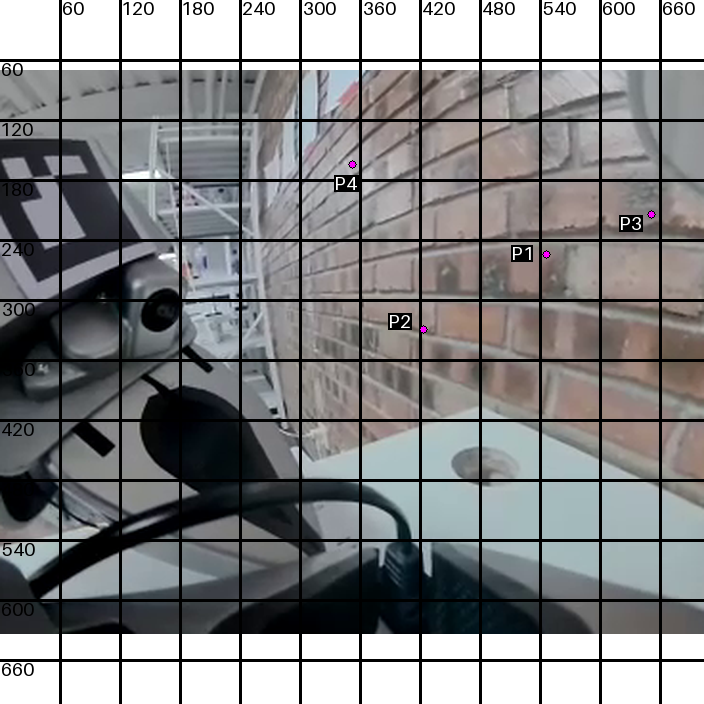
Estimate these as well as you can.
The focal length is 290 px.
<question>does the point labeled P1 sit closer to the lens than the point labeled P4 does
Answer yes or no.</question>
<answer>yes</answer>
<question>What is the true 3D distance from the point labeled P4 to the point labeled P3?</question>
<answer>Just about 55.4 centimetres.</answer>
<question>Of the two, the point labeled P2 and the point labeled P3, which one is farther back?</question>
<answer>the point labeled P2</answer>
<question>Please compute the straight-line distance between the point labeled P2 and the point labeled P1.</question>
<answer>Just about 21.5 centimetres.</answer>
